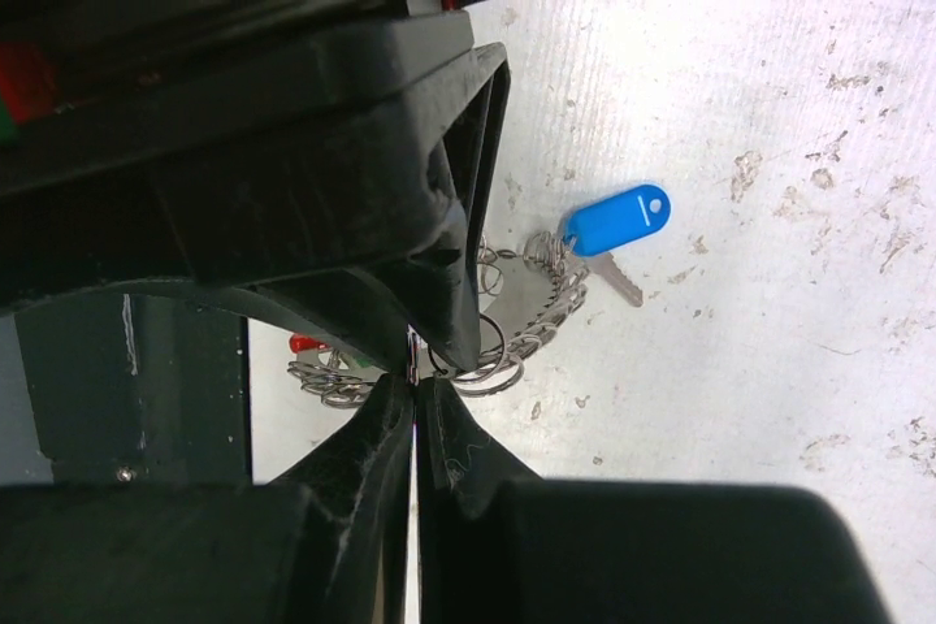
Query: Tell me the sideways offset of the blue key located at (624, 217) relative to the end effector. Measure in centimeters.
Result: Looks like 9.2 cm to the right.
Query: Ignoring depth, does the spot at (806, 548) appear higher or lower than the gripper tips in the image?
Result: In the image, the spot at (806, 548) appears lower than the gripper tips.
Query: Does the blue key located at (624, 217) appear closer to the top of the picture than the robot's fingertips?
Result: Yes.
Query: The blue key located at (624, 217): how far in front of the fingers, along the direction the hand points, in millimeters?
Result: About 110 mm.
